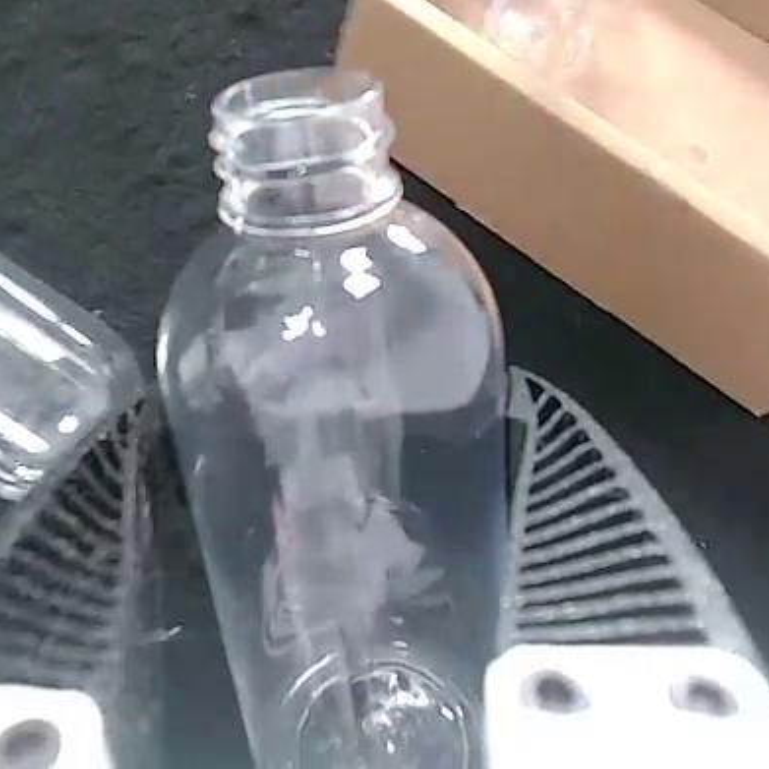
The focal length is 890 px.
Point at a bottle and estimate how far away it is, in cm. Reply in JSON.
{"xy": [331, 351], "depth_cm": 10.6}
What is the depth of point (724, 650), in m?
0.082
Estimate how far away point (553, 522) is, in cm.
9.9
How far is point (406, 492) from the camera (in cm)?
11.3
